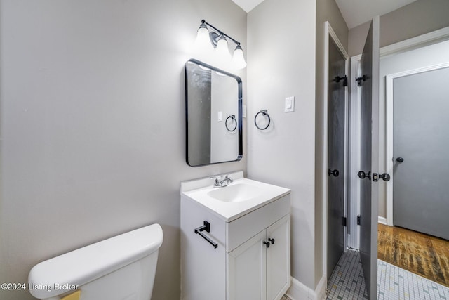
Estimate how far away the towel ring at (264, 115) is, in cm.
138.3
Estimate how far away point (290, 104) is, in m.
1.225
